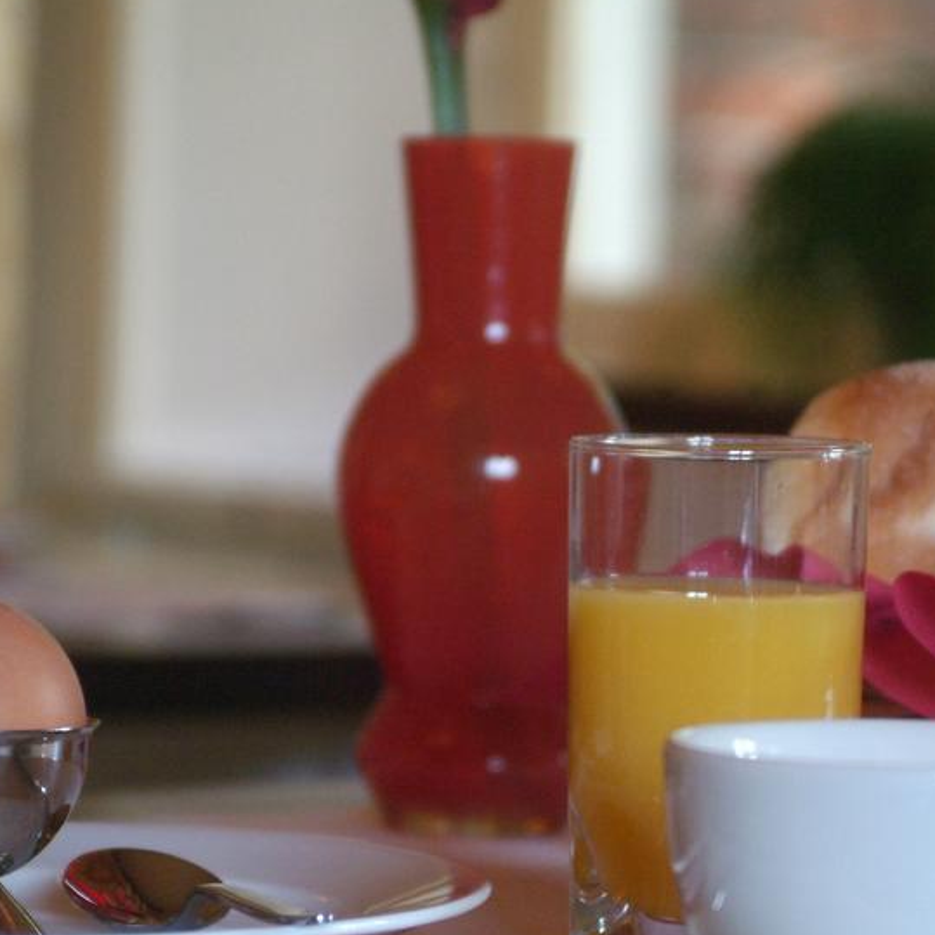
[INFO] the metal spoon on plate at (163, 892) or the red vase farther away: The red vase
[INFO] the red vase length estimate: 191 millimetres
